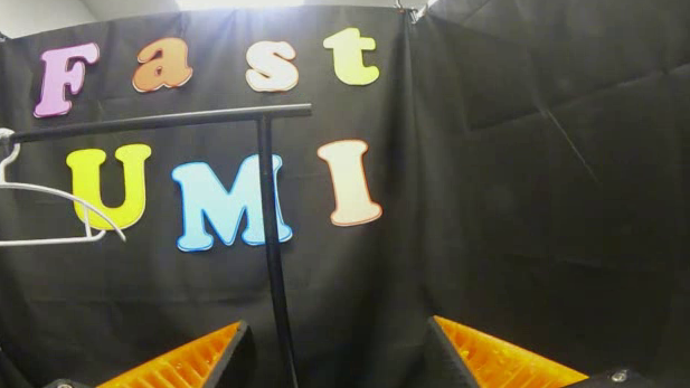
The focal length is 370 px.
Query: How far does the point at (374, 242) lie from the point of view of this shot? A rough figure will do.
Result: About 1140 millimeters.
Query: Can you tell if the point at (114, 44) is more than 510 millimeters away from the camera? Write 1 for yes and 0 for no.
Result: 1
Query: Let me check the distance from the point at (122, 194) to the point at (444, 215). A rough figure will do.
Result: About 1032 millimeters.
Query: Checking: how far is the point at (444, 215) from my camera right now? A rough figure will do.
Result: About 1098 millimeters.
